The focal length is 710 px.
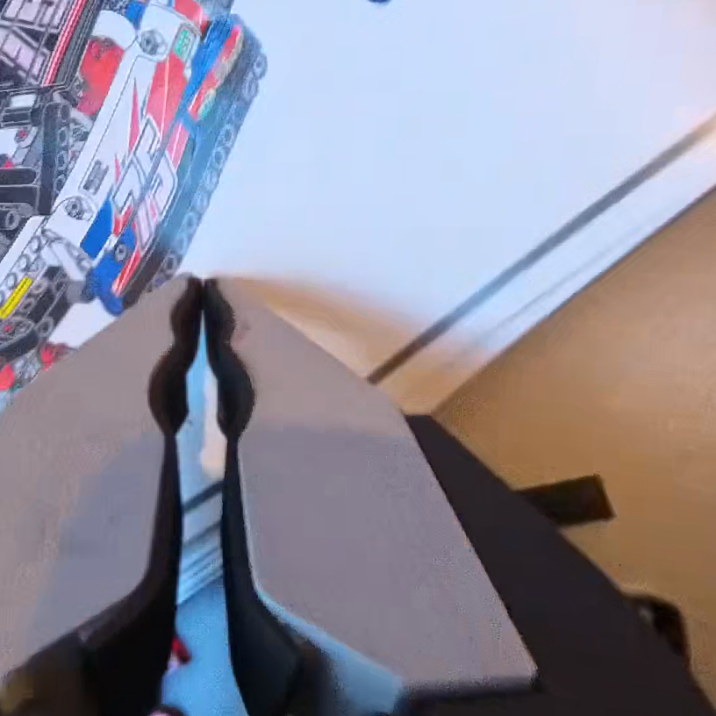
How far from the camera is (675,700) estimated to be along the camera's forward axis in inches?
2.79

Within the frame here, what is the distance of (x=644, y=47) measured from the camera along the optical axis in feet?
0.407

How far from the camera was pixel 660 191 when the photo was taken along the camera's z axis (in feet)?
0.401

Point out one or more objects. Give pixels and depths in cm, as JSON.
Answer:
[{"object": "open instruction booklet", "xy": [367, 101], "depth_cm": 13.6}]

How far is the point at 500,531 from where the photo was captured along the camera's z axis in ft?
0.278

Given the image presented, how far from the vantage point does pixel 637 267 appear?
0.470 ft

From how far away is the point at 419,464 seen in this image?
9.2cm

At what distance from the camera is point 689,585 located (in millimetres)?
135
